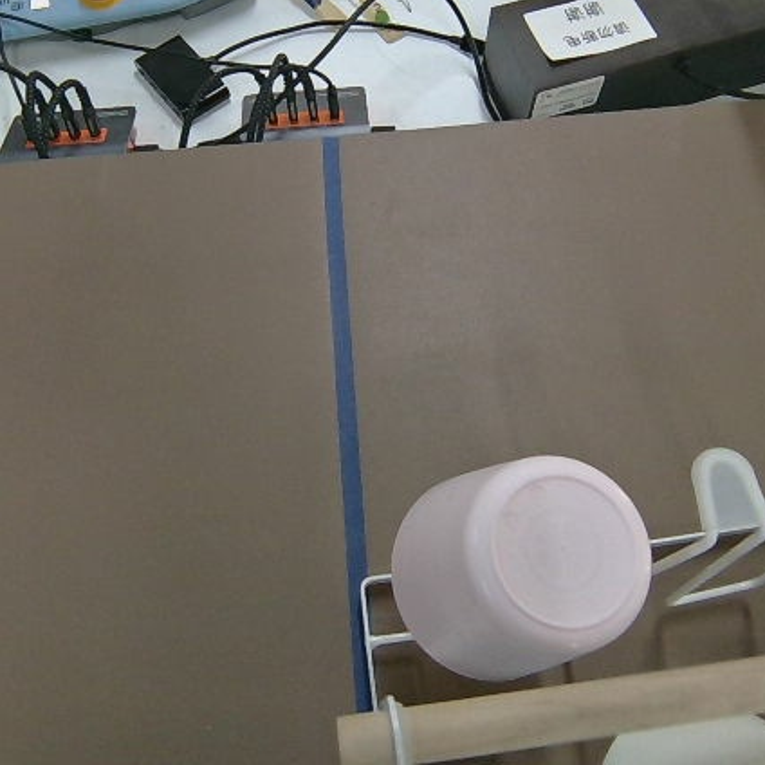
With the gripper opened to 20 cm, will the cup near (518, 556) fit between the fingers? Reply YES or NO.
YES.
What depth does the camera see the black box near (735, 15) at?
About 58.1 cm.
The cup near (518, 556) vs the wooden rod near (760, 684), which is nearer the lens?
The wooden rod.
